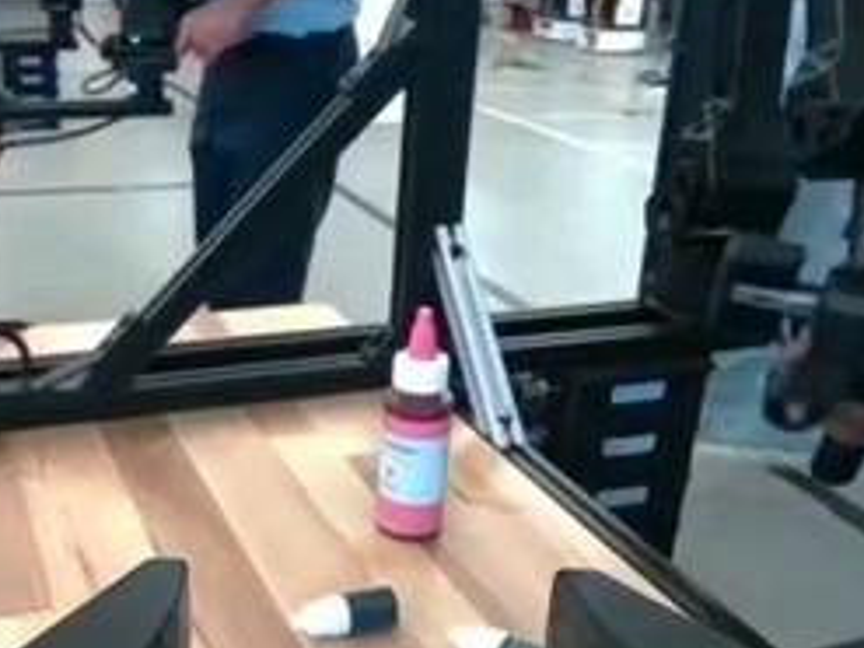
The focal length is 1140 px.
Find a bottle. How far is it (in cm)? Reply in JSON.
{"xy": [414, 411], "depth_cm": 57.8}
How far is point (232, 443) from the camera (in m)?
0.713
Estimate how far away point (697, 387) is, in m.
0.871
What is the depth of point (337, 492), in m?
0.655
